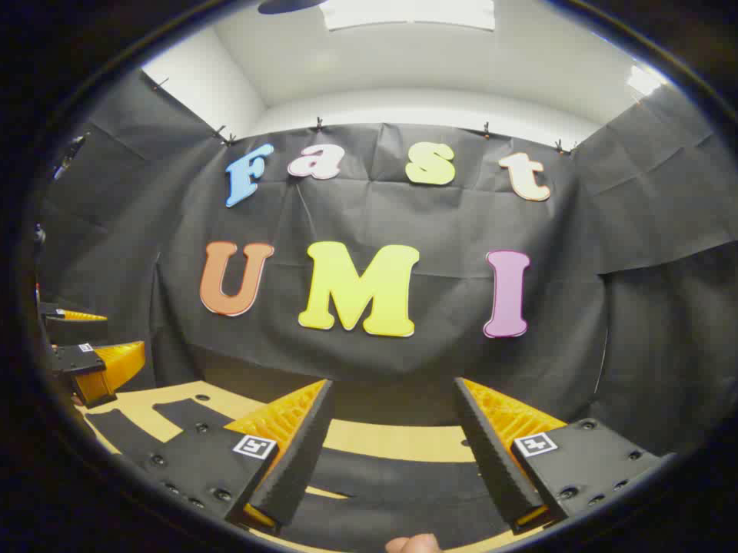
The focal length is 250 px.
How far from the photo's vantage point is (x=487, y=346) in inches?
26.16

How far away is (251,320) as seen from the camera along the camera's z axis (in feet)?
2.40

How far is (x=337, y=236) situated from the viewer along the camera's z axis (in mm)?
783

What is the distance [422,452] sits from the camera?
493 mm

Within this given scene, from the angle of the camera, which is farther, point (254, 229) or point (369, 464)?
point (254, 229)

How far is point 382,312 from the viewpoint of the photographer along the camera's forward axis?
2.328ft

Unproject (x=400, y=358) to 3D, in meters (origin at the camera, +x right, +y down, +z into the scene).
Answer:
(0.090, 0.271, 0.676)

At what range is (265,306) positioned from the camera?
73.9 cm

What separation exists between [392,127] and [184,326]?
1.28 meters

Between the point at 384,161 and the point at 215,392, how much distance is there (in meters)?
1.20

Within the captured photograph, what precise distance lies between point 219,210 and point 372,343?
82.7cm

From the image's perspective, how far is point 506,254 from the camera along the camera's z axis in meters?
0.72

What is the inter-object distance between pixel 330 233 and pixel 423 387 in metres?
0.63

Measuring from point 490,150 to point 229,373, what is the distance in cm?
147.9

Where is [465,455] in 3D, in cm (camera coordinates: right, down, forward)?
(24.0, 53.8, 44.5)

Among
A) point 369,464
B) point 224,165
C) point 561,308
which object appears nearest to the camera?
point 369,464

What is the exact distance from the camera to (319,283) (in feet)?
2.46

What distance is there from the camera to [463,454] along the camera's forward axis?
45.6cm

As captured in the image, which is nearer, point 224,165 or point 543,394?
point 543,394

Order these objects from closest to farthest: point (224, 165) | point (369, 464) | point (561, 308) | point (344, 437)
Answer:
1. point (369, 464)
2. point (344, 437)
3. point (561, 308)
4. point (224, 165)

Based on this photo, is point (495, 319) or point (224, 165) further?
point (224, 165)

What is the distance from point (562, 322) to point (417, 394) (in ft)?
1.88

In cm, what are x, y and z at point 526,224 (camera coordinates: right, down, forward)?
(56.9, -22.1, 74.5)
